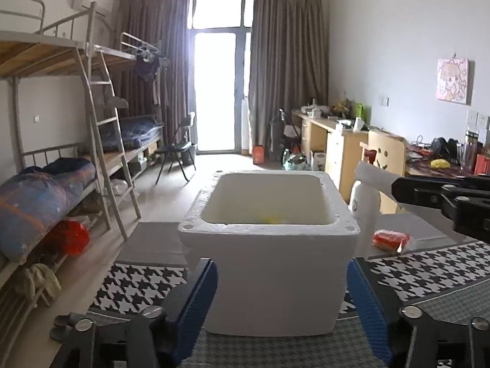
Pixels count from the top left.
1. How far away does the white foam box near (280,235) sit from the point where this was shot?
21.9 centimeters
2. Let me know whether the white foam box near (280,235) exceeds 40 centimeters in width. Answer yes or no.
No
